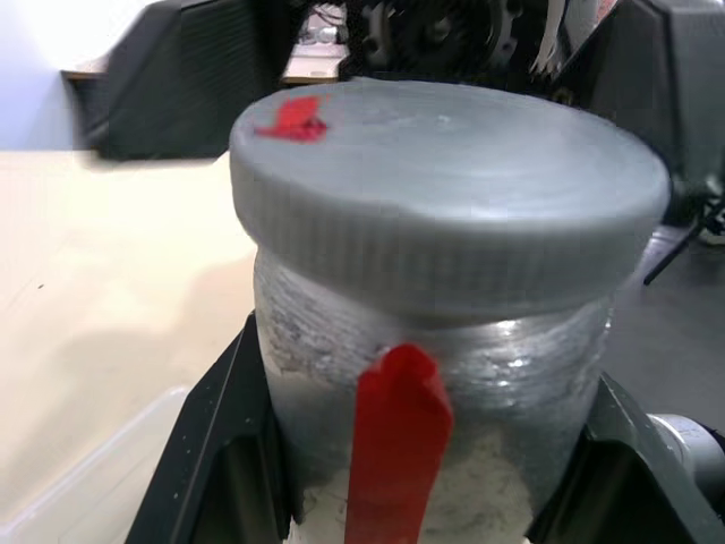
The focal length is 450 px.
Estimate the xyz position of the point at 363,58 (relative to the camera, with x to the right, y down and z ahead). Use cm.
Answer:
(0.0, -5.8, 11.9)

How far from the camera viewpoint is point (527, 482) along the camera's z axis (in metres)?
0.06

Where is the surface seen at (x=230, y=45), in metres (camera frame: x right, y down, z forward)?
(-0.022, -0.038, 0.073)

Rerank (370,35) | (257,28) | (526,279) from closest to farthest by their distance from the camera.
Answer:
(526,279) < (257,28) < (370,35)

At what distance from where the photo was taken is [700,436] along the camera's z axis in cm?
33.0

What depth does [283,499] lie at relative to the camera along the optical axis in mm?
67

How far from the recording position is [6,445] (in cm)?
25.1

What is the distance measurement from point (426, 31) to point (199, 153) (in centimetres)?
7.1

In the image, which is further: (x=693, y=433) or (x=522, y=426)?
(x=693, y=433)

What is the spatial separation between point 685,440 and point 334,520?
14.88 inches

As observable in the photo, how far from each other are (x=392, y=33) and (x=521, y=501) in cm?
10.7

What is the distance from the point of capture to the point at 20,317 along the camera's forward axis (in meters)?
0.35

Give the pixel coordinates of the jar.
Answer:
(476, 375)

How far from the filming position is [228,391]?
2.55 inches

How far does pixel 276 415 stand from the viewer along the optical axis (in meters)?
0.06

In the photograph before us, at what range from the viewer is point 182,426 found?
0.199ft

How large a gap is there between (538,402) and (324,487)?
0.03 meters
